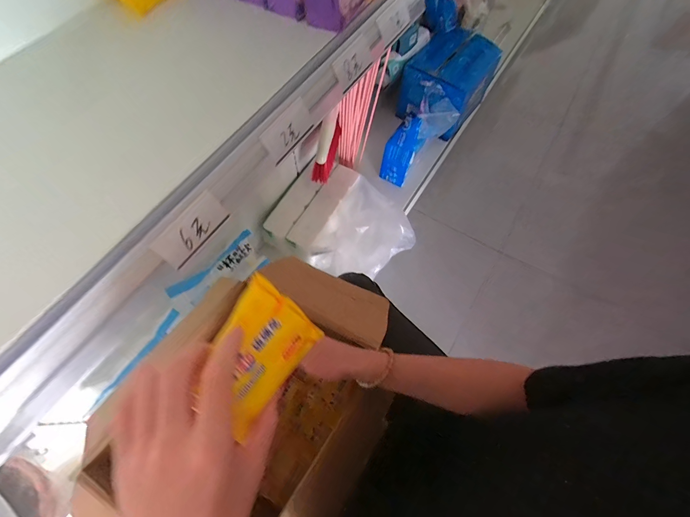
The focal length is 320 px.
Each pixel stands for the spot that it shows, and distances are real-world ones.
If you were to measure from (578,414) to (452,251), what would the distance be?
118.1 centimetres

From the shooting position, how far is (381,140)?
1.646 meters

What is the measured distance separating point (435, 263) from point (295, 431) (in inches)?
43.38

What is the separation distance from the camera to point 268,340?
0.828 feet

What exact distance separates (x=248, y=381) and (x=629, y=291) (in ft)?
5.795

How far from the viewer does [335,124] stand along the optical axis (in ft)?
3.377

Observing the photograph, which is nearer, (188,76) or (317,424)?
(188,76)

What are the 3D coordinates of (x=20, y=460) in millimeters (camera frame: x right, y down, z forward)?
(-531, 331, 523)

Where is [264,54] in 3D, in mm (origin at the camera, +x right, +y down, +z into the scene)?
(-110, -277, 434)

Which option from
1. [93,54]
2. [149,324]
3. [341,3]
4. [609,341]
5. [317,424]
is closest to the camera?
[341,3]

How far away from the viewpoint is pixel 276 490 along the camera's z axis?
0.618 metres

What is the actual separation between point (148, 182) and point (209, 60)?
0.646 feet

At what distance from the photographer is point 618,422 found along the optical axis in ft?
1.065

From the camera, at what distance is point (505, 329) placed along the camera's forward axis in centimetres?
163.6

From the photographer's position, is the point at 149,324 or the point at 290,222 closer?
the point at 149,324

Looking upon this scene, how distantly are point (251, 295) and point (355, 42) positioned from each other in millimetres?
330

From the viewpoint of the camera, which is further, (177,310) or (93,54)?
(177,310)

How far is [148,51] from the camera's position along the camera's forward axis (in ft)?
1.379

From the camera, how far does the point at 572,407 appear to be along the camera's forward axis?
352 mm

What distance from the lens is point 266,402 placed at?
23.6 centimetres

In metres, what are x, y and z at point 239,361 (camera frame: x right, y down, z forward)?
(-0.078, 0.076, 0.236)

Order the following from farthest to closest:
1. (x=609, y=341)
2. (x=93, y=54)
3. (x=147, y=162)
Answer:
(x=609, y=341) → (x=147, y=162) → (x=93, y=54)

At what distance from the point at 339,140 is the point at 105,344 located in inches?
34.55
